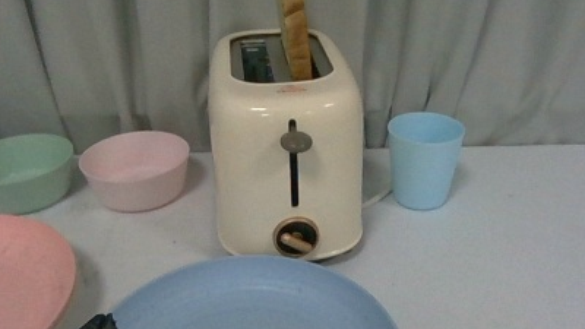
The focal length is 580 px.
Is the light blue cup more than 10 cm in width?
no
